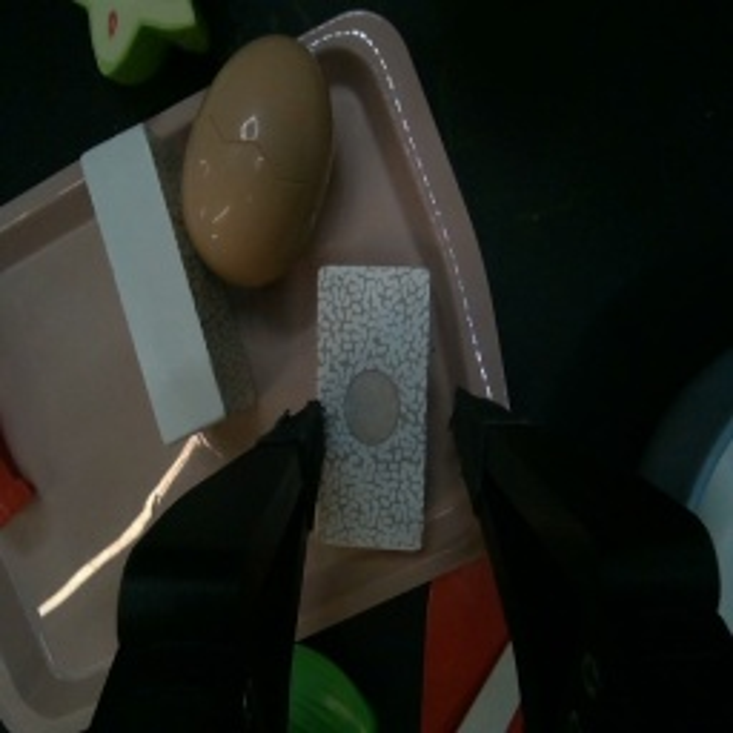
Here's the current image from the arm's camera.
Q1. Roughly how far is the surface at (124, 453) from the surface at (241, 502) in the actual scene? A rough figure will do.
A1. Close to 10 cm.

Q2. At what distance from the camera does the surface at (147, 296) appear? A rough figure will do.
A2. The camera is 12 cm from the surface at (147, 296).

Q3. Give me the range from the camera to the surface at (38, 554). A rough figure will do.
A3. I'd estimate 17 cm.

